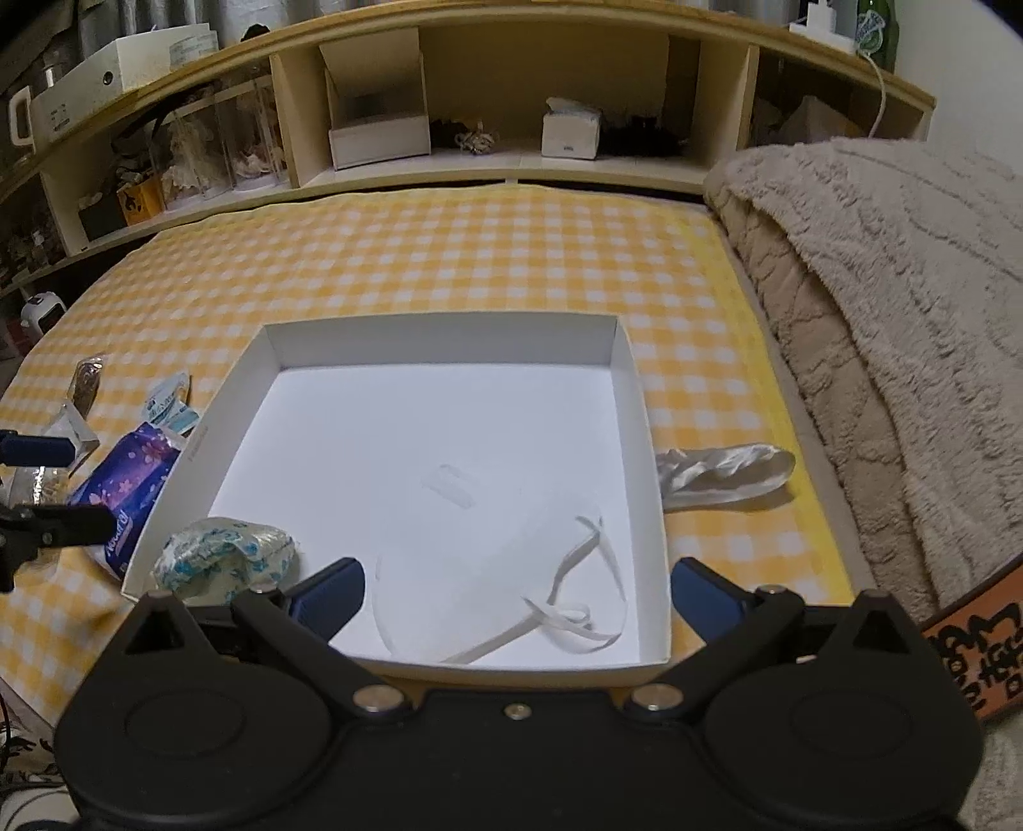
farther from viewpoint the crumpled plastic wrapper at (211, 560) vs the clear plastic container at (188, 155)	clear plastic container
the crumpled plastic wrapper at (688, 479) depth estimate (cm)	31.3
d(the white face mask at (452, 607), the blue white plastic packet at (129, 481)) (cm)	26.9
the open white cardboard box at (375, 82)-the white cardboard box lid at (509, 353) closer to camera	white cardboard box lid
